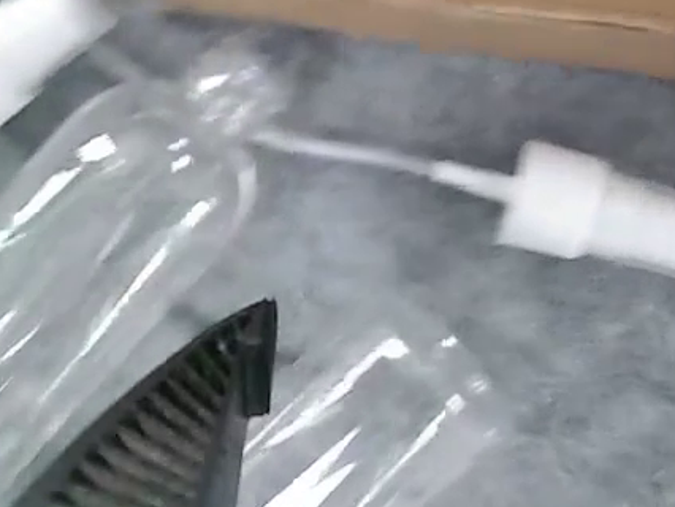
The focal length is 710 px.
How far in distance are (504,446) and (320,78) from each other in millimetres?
99

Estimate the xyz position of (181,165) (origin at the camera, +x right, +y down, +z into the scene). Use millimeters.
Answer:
(-38, -22, 176)

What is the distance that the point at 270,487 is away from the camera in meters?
0.185

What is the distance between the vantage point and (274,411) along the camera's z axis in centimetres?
18.3

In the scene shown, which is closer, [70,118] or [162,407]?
[162,407]

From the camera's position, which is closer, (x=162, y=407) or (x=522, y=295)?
(x=162, y=407)

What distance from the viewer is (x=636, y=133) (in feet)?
0.533

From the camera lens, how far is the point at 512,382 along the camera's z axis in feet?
0.564

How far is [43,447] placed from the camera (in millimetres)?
189

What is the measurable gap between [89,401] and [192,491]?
4.08 inches

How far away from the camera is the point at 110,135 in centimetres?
17.7

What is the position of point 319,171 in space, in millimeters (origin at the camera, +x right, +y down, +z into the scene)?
(-4, -20, 172)

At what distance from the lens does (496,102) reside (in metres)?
0.167

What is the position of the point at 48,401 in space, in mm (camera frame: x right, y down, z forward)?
(-73, 38, 187)

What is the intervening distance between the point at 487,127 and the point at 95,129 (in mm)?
96

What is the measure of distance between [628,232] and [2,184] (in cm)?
15.1

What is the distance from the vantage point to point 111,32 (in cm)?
17.4

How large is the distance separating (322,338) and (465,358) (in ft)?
0.115

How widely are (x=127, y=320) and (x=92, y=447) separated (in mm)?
90

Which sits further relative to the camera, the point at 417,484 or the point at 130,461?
the point at 417,484

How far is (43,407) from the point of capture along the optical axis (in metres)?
0.188
